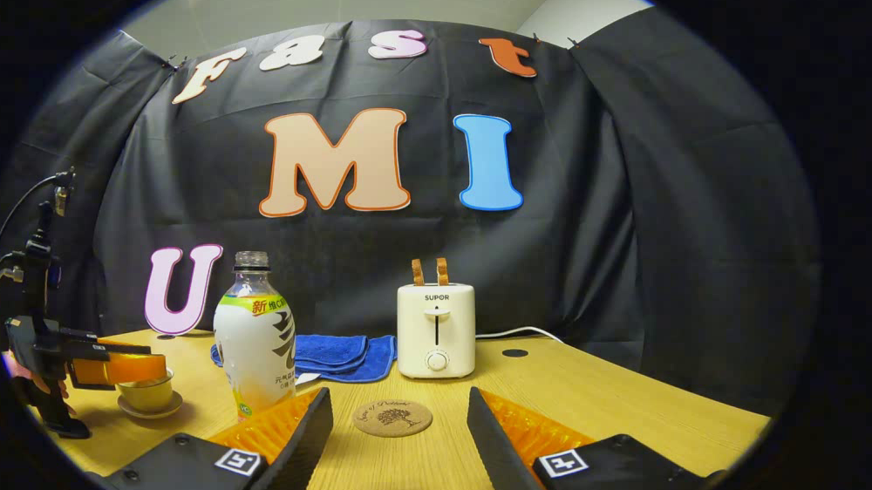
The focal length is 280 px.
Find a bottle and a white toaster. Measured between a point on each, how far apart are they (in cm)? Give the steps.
Bottle: at (255, 328), depth ≈ 15.8 cm
White toaster: at (434, 306), depth ≈ 40.7 cm
Offset in the image plane ≈ 14.2 cm
Depth offset = 40.7 − 15.8 = 24.9 cm
Total distance = √(offset in the image plane² + depth offset²) = √(14.2² + 24.9²) = 28.7 cm
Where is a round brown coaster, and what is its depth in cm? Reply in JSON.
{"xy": [391, 417], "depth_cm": 28.4}
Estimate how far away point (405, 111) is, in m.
0.592
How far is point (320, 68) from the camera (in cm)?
57.6
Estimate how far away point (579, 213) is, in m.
0.608
